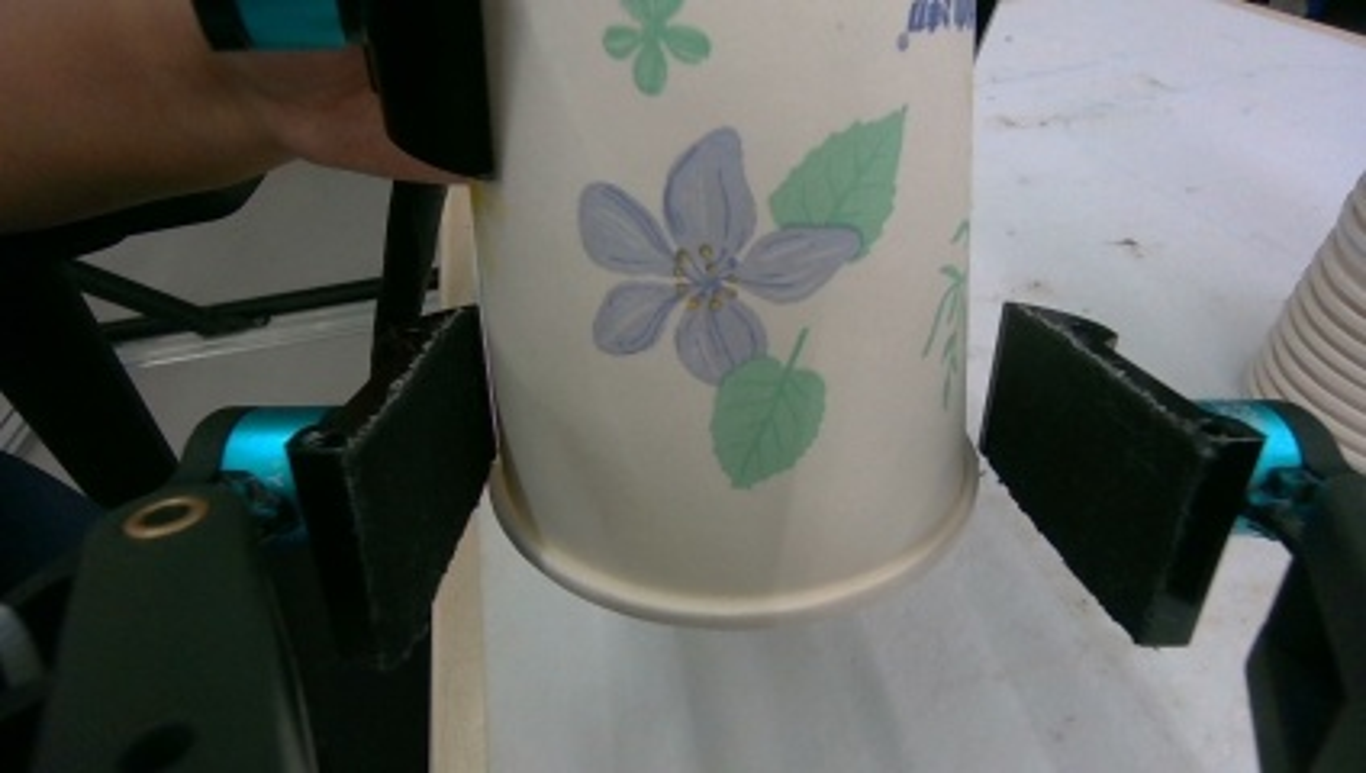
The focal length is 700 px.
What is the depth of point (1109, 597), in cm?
8.4
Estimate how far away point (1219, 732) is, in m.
0.146
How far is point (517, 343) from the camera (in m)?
0.087
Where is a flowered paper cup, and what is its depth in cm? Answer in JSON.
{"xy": [723, 227], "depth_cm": 7.3}
